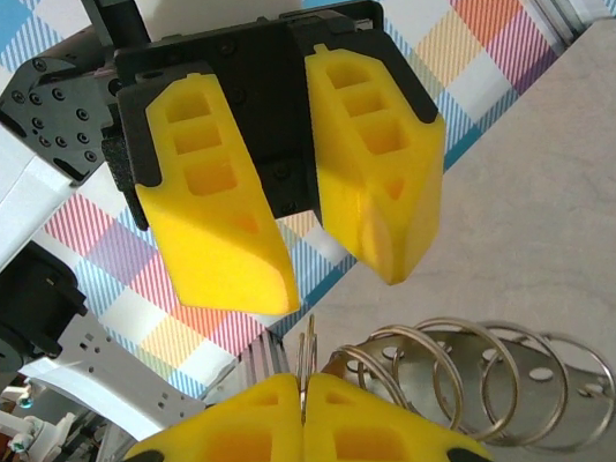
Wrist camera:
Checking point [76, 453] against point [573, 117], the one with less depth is point [573, 117].
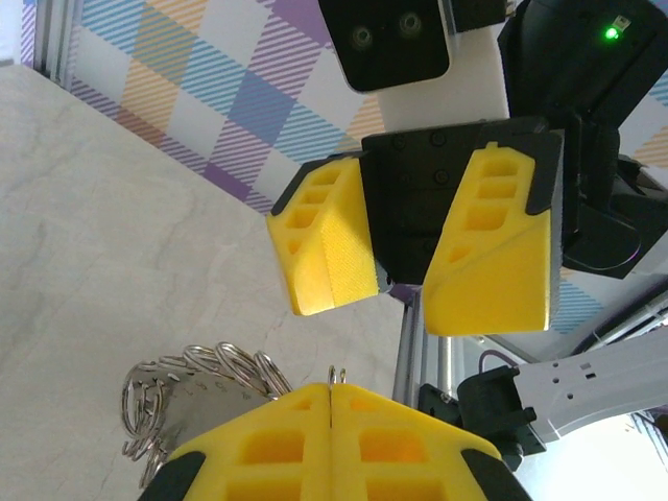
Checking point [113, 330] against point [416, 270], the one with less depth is point [416, 270].
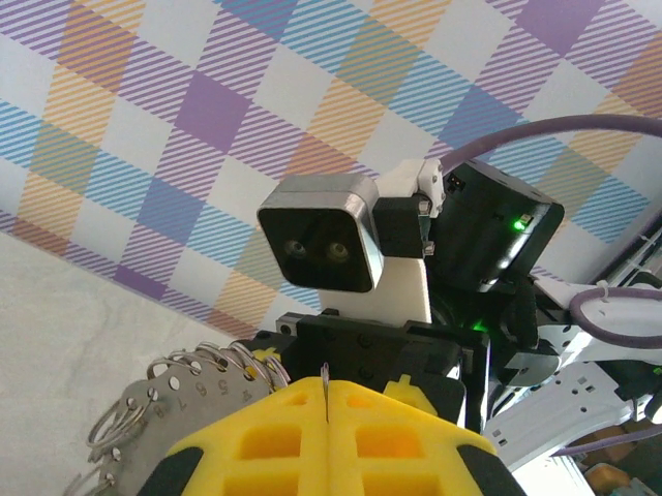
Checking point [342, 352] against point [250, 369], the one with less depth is point [250, 369].
